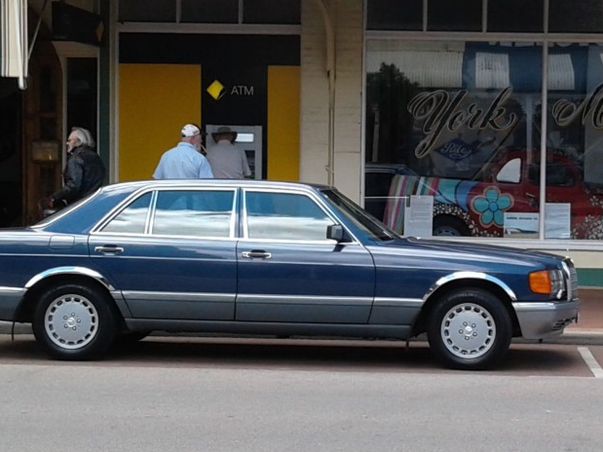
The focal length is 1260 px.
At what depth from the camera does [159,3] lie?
16.4 metres

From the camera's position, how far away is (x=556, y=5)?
15576 millimetres

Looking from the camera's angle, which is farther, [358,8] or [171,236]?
[358,8]

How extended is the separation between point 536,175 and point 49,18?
6470 mm

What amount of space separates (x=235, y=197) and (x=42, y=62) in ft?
22.8

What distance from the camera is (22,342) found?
11816 mm

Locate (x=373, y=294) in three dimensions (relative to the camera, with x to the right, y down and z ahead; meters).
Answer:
(0.58, 0.56, 10.20)

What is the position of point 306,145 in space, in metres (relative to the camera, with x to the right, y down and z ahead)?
(0.06, -1.03, 16.14)

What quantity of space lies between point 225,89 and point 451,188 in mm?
3176

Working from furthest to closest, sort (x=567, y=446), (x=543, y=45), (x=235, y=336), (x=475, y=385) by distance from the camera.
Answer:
(x=543, y=45) → (x=235, y=336) → (x=475, y=385) → (x=567, y=446)

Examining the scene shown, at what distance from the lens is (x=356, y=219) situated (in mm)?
10548

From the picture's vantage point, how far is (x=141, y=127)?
16.6 metres

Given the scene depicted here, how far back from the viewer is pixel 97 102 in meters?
16.7

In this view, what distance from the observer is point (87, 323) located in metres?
10.5

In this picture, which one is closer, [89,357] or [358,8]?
[89,357]

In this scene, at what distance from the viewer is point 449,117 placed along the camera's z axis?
15884mm

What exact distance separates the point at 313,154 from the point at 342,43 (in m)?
1.45

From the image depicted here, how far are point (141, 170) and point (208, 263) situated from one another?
6.55 meters

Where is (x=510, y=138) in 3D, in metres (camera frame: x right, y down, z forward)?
(2.64, -1.10, 15.82)

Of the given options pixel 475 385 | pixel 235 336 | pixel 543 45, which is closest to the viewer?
pixel 475 385

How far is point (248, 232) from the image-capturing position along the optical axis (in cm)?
1043

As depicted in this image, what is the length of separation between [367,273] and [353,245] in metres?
0.26
